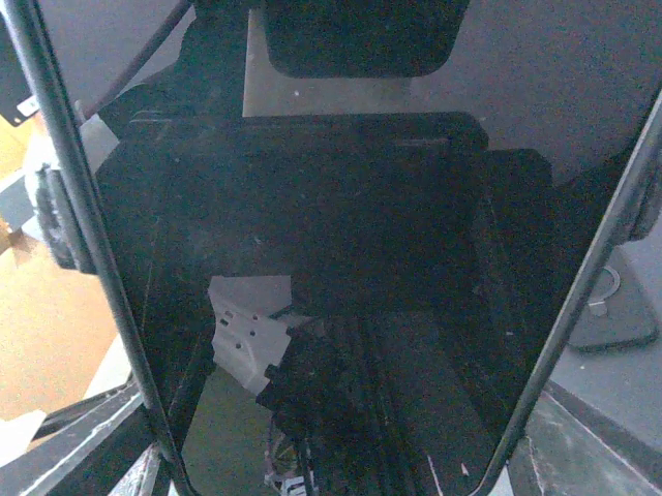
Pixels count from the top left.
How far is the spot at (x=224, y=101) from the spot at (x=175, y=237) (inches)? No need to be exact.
1 inch
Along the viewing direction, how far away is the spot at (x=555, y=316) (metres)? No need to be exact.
About 0.08 metres from the camera.
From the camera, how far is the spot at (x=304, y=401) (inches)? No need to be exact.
I'd estimate 4 inches.
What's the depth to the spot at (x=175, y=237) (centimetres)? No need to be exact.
The depth is 7 centimetres.
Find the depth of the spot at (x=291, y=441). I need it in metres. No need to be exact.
Its depth is about 0.10 metres.
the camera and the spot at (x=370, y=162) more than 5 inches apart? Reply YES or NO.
NO
